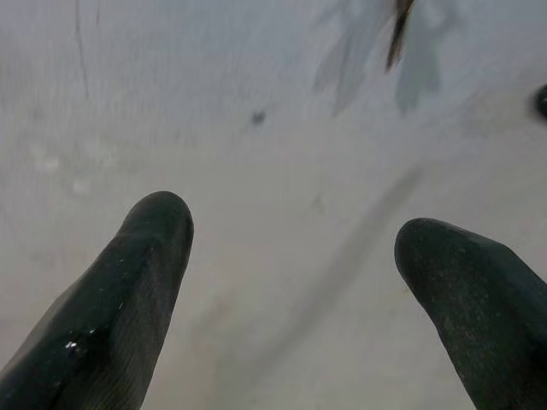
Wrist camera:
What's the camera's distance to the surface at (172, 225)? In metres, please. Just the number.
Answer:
0.09
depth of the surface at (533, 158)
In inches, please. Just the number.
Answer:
10
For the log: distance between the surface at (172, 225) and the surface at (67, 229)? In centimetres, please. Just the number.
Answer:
23
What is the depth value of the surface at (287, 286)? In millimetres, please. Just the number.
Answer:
315
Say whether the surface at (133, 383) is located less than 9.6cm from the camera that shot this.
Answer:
yes
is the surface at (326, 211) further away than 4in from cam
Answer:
yes
